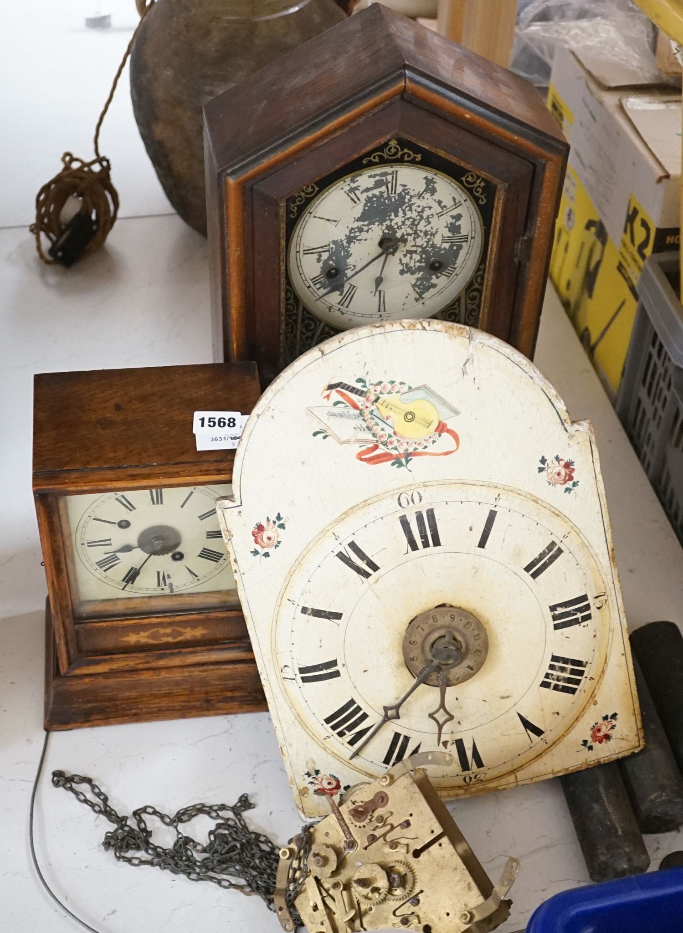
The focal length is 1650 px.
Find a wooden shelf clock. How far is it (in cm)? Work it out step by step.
Position in the image: (137, 548)
Edge pixels: (129, 371), (148, 718)
Size in the image = sqrt((148 - 129)^2 + (718 - 371)^2) = 348 px
Physical size: about 28.5 cm
Distance = focal length * physical size / size in the image = 1650 * 28.5 / 348 = 135.1 cm
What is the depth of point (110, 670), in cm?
137.5
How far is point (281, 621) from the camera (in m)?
1.28
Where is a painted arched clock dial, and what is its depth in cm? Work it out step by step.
Position in the image: (427, 566)
Edge pixels: (353, 330), (498, 786)
Size in the image = sqrt((498 - 353)^2 + (786 - 330)^2) = 478 px
Physical size: about 36.9 cm
Distance = focal length * physical size / size in the image = 1650 * 36.9 / 478 = 127.4 cm
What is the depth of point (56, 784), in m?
1.34
